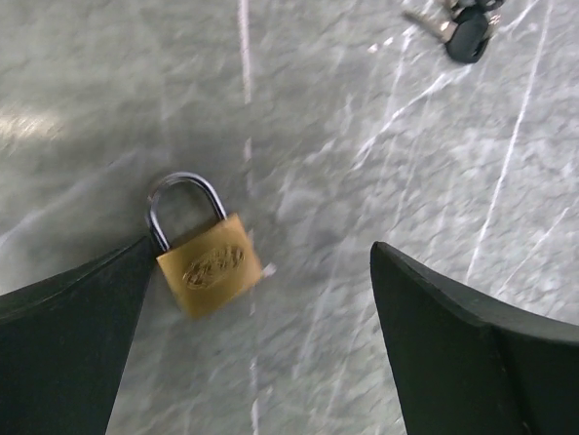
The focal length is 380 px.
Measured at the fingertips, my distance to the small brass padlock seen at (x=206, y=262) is 2 cm.
